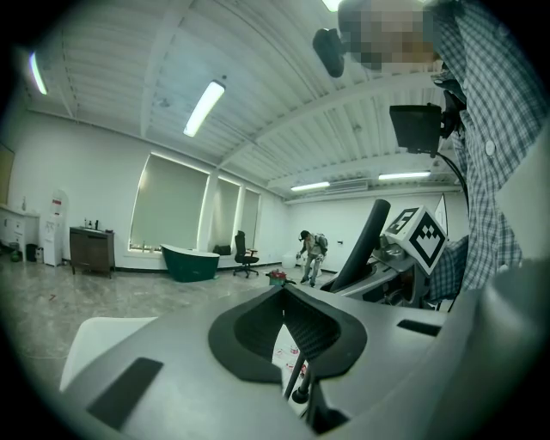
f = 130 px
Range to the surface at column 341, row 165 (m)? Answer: 2.850
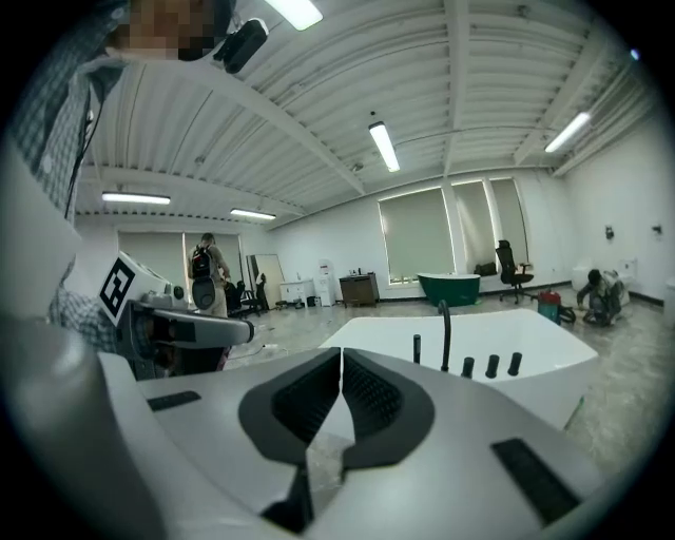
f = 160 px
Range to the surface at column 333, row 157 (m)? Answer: 2.389
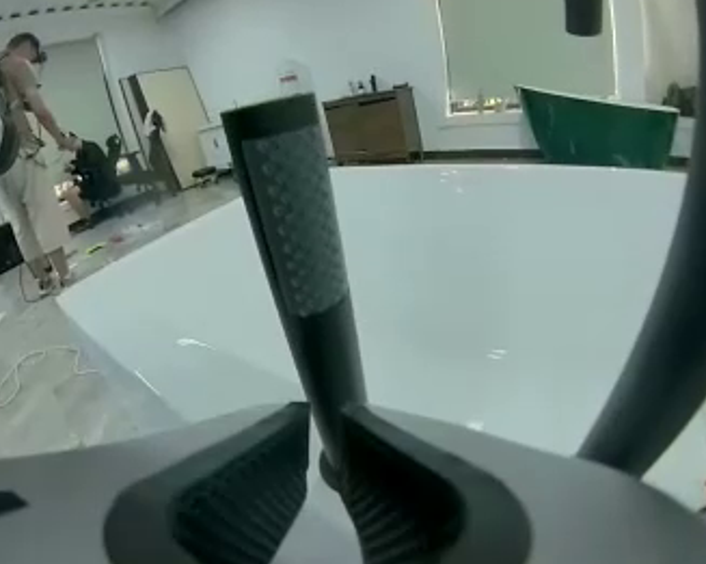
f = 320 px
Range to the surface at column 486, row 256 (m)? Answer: 0.770
